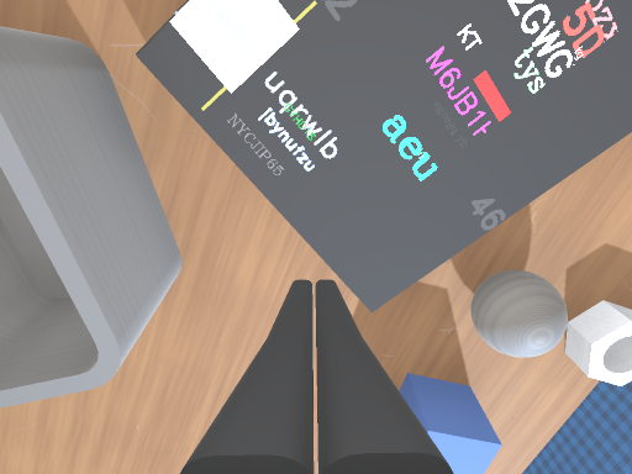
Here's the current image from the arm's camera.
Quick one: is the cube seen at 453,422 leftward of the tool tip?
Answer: No
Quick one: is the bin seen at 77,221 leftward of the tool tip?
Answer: Yes
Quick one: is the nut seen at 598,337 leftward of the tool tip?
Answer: No
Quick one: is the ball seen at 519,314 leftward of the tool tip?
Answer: No
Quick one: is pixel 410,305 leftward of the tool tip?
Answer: No
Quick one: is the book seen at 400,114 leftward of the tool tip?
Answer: No
